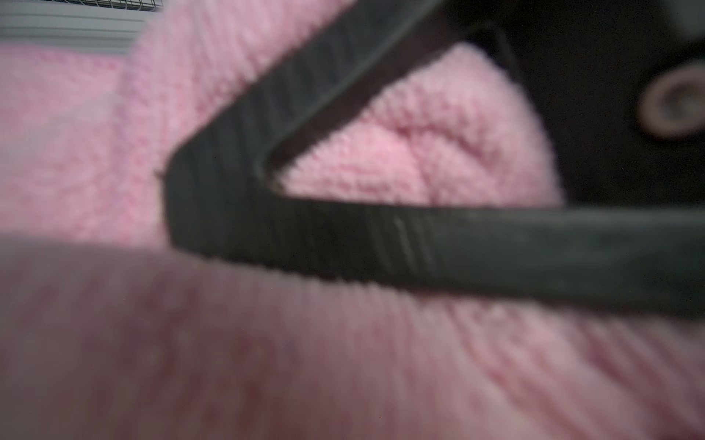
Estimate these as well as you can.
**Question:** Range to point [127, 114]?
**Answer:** 5.8 centimeters

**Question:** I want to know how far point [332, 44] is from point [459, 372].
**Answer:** 8.1 centimeters

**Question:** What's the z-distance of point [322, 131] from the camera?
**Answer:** 5.9 centimeters

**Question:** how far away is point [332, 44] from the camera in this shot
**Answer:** 5.5 centimeters

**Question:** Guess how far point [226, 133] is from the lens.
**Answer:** 6.1 centimeters

